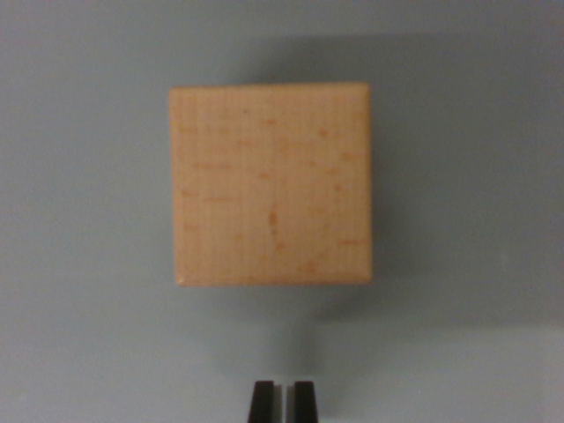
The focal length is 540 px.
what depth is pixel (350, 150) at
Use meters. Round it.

0.12

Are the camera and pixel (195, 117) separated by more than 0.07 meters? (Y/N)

Y.

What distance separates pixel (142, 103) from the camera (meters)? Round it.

0.16

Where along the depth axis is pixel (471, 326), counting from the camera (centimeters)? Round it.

16

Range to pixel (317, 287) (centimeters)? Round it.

16

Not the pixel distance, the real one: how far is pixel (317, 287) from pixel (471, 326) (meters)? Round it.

0.05

